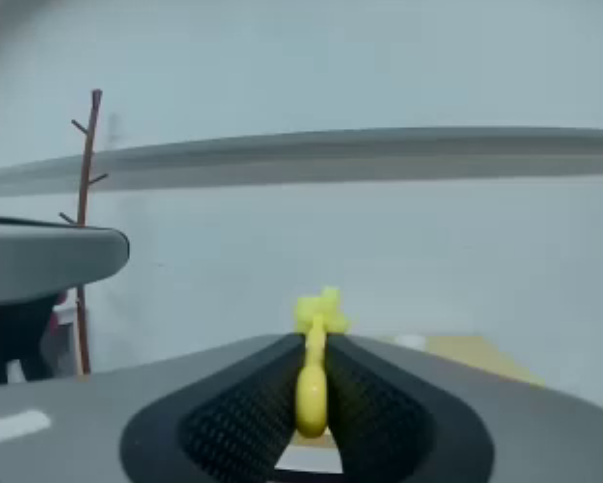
- Say the depth of point (97,116). Measure in millimeters. Reply in plain English.
- The scene depth at point (97,116) is 1033 mm.
- Need to know the nearer one: point (178,261) or point (184,132). Reply in plain English.
- Of the two, point (178,261) and point (184,132), the one nearest the camera is point (184,132).
- Length of the straight line joining point (184,132) and the point at (310,381) (millimeters)? Reply in plain English.
- As the crow flies, point (184,132) to the point at (310,381) is 1153 mm.
- How do point (113,0) and the point at (310,381) compare, which is closer to the camera? Reply in plain English.
- For point (113,0) versus the point at (310,381), closer to the camera is the point at (310,381).
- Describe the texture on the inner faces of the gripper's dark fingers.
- They are covered in a grid-like pattern of small bumps or dimples.
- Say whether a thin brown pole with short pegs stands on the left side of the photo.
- Yes, it does.
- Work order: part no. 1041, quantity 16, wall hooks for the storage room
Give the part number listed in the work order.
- 1041
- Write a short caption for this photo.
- Gripper holding a yellow object near a pale wall
